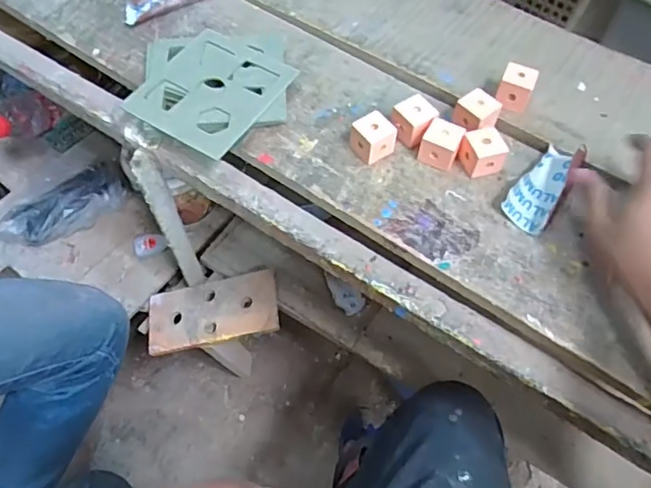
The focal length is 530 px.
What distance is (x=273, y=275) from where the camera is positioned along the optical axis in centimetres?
78.6

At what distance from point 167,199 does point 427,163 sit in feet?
1.040

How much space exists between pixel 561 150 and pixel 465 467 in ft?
1.038

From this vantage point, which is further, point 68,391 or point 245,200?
point 68,391

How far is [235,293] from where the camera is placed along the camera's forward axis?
30.37 inches

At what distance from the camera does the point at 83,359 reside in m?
0.595

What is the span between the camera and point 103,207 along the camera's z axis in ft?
2.794

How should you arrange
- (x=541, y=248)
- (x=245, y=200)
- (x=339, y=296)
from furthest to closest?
(x=339, y=296) > (x=245, y=200) > (x=541, y=248)

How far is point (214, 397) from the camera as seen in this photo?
102.3cm

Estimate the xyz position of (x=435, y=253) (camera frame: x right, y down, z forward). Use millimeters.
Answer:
(94, 8, 457)

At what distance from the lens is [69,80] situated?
0.588 m

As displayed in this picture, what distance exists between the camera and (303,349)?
1.085 metres

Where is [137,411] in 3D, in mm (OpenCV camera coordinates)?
(-355, 317, 1005)

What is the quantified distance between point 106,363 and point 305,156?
342mm

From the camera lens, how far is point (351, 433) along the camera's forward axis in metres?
0.960

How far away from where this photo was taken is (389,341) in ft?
2.392

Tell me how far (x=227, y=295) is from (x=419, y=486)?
0.396 metres

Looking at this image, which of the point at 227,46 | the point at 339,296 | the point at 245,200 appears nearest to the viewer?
the point at 245,200

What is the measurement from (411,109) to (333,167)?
92 millimetres

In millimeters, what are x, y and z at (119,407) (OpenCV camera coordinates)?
(-391, 309, 1007)

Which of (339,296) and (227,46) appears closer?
(227,46)

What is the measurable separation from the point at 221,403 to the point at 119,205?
421 mm

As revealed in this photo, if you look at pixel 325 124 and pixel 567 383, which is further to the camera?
pixel 325 124
